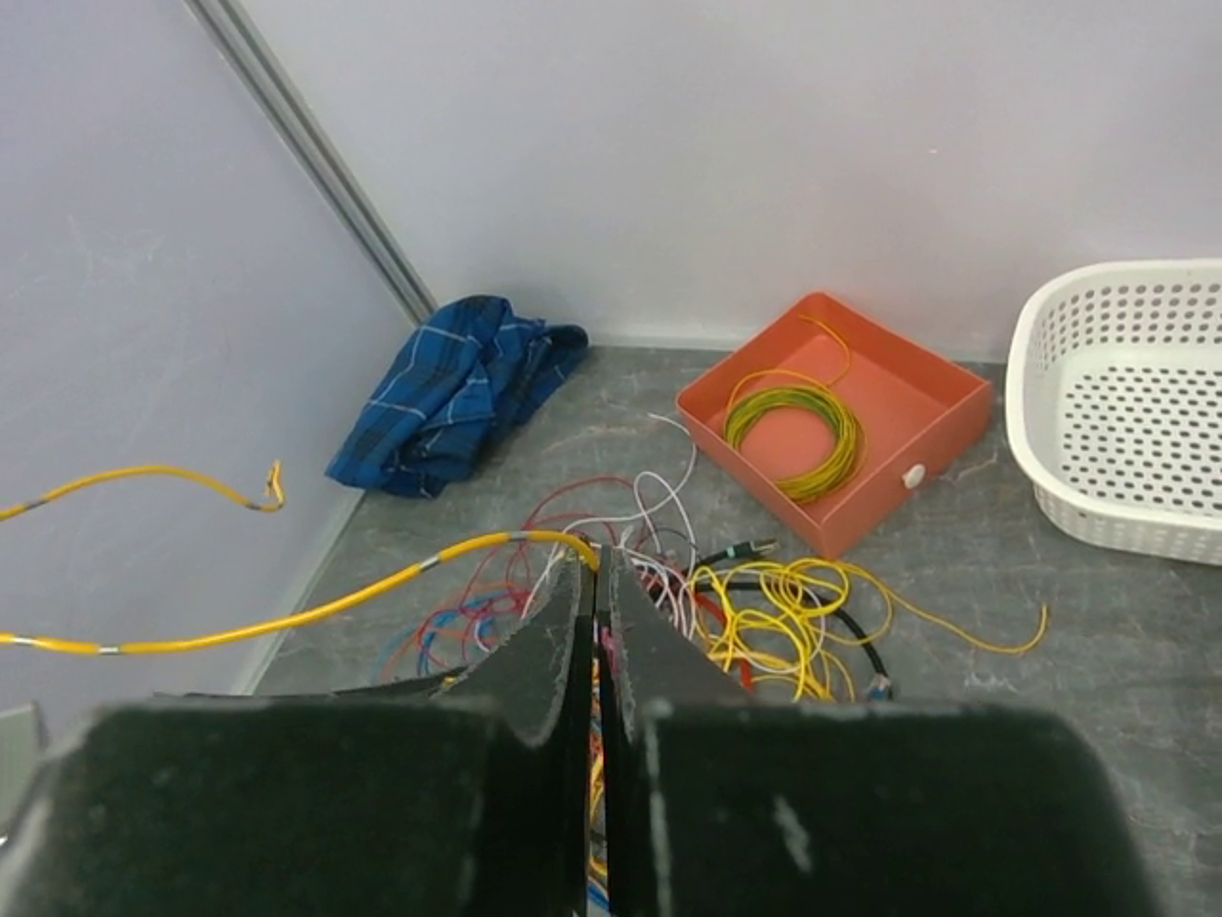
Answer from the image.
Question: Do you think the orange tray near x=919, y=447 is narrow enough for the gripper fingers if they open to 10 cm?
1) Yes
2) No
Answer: 2

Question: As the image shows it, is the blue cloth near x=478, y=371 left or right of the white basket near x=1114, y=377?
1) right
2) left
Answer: 2

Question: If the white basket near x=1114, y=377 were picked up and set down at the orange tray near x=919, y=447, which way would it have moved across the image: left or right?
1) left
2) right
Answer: 1

